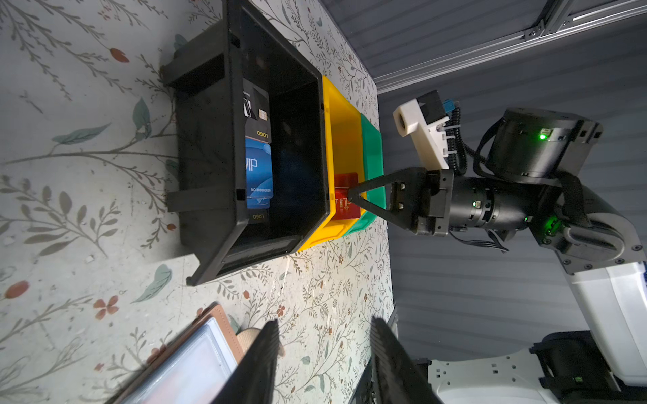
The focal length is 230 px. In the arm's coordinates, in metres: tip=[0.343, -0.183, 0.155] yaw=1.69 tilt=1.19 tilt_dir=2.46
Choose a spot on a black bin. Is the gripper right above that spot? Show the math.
Black bin: pixel (207, 230)
Spot straight below the gripper: (153, 301)
Offset right in the picture ≈ 0.004 m
Offset up in the picture ≈ 0.045 m
Picture right, in the arm's axes = (cos(yaw), sin(yaw)) = (cos(1.69), sin(1.69)) = (-0.119, 0.993)
Picture up, in the arm's axes = (-sin(yaw), cos(yaw)) = (-0.993, -0.119)
Move = offset right × picture right + offset up × picture up = 0.004 × (-0.119, 0.993) + 0.045 × (-0.993, -0.119) = (-0.045, -0.001) m
Goal = tip + move = (0.343, -0.183) + (-0.045, -0.001) = (0.298, -0.184) m
Length of the move = √((-0.045)² + (-0.001)²) = 0.045 m
Lined up (within 0.02 m)? 0.045 ≥ 0.02, so no
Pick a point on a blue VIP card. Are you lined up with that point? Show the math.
Blue VIP card: pixel (257, 150)
Spot straight below the gripper: (153, 301)
Offset right in the picture ≈ 0.062 m
Offset up in the picture ≈ 0.128 m
Picture right, in the arm's axes = (cos(yaw), sin(yaw)) = (cos(1.69), sin(1.69)) = (-0.119, 0.993)
Picture up, in the arm's axes = (-sin(yaw), cos(yaw)) = (-0.993, -0.119)
Move = offset right × picture right + offset up × picture up = 0.062 × (-0.119, 0.993) + 0.128 × (-0.993, -0.119) = (-0.134, 0.046) m
Goal = tip + move = (0.343, -0.183) + (-0.134, 0.046) = (0.209, -0.137) m
Length of the move = √((-0.134)² + 0.046²) = 0.142 m
Lined up (within 0.02 m)? 0.142 ≥ 0.02, so no
